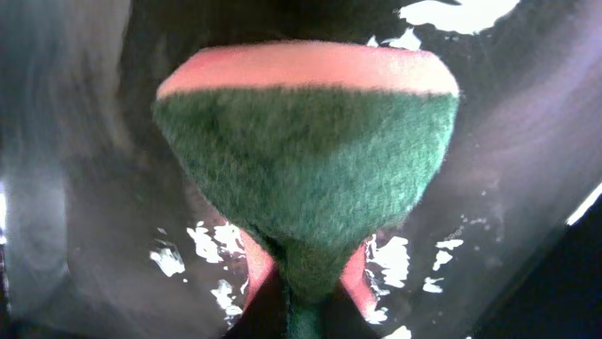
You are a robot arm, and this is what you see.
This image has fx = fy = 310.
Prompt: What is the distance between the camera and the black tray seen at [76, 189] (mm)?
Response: 97 mm

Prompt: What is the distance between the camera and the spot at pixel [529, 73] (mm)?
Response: 74 mm

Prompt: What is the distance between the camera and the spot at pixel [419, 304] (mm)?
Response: 109 mm

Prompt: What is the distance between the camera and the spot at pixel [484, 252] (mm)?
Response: 98 mm

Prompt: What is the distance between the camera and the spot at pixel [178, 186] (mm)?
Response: 94 mm

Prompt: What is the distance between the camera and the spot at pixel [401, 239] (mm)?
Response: 98 mm

